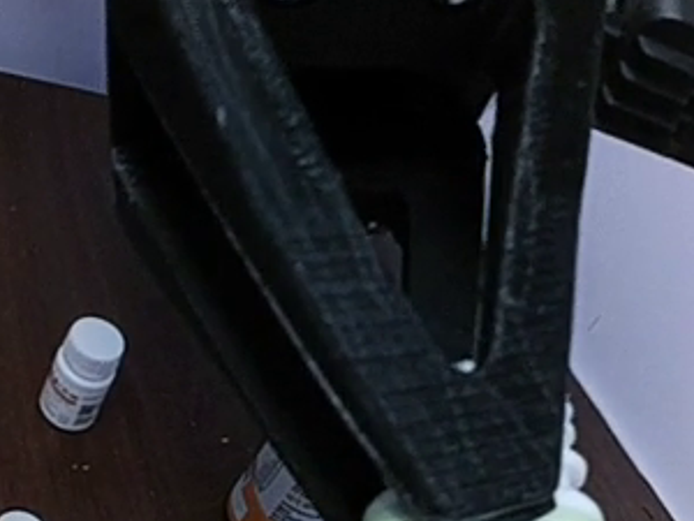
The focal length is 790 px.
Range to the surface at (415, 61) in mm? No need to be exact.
102mm

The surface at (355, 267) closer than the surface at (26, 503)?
yep

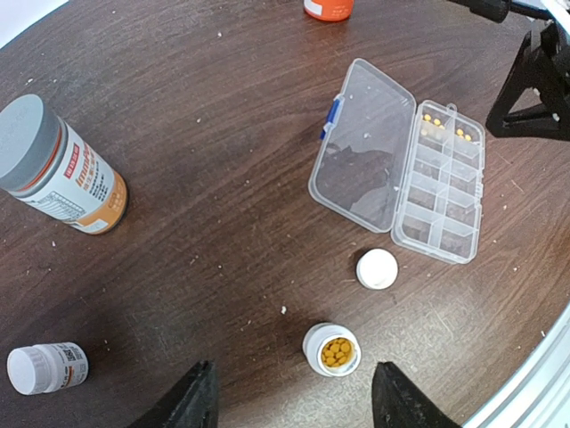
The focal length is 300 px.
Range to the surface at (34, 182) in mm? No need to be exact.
113mm

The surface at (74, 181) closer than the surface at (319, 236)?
yep

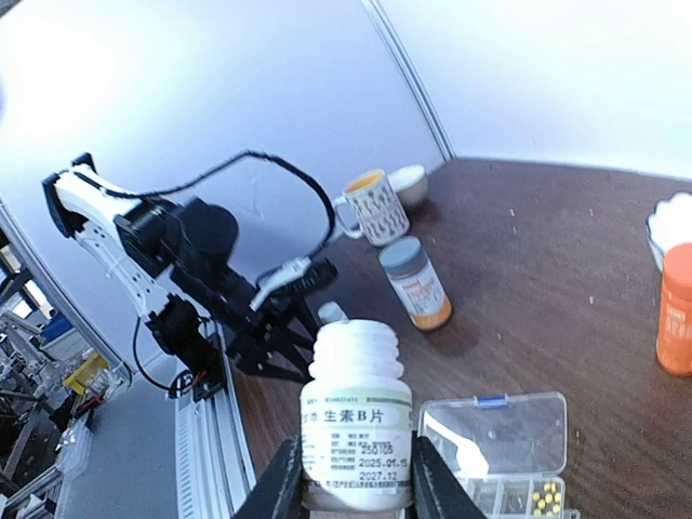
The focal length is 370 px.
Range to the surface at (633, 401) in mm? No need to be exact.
229mm

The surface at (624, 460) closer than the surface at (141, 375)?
yep

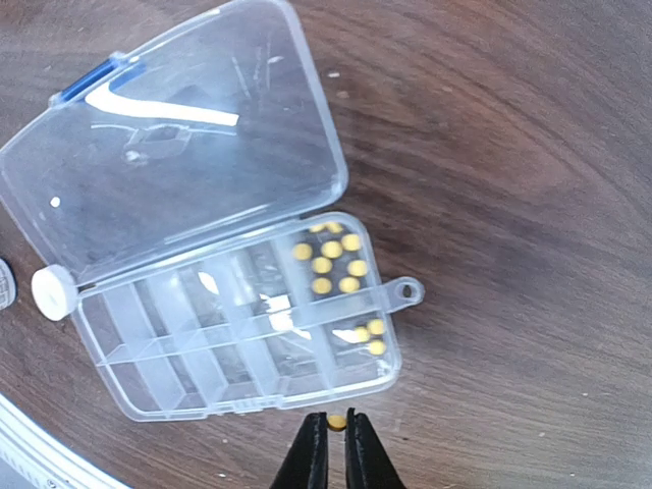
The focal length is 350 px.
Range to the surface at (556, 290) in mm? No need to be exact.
122mm

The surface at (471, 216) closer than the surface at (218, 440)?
yep

